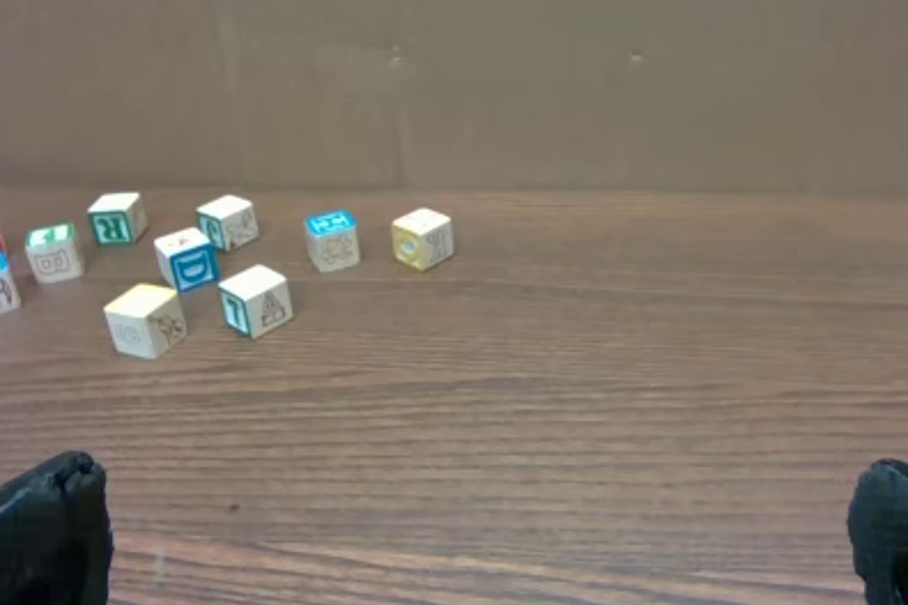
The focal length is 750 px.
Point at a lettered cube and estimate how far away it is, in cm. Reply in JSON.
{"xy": [143, 316], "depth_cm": 42.9}
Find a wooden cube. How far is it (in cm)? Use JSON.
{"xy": [256, 290], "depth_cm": 45.1}
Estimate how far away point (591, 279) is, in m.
0.505
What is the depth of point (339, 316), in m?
0.475
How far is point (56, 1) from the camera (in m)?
0.633
